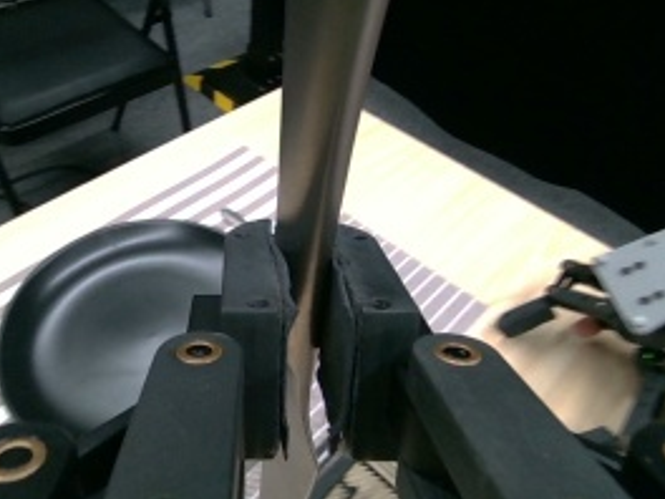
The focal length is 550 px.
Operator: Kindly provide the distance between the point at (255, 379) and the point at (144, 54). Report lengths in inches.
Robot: 44.6 in
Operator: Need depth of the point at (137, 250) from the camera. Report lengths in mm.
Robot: 425 mm
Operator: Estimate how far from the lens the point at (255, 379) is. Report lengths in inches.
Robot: 3.1 in
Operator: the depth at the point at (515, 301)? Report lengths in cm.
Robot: 47.0 cm
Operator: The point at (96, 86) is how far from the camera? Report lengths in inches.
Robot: 39.2 in
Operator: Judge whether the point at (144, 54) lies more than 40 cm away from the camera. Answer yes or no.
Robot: yes
